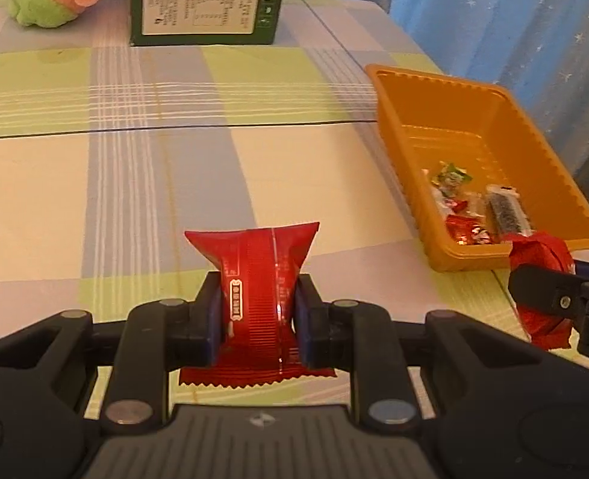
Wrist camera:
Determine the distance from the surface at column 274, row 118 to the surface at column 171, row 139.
11.9 cm
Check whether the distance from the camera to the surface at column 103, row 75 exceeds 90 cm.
no
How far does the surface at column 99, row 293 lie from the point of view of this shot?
31.3 cm
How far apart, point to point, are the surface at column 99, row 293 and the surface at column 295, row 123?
28.6 cm
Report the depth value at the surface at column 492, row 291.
39.5 cm
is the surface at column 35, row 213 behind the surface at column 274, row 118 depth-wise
no
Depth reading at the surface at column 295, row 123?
48.9 cm
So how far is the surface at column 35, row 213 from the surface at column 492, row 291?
41.5 cm
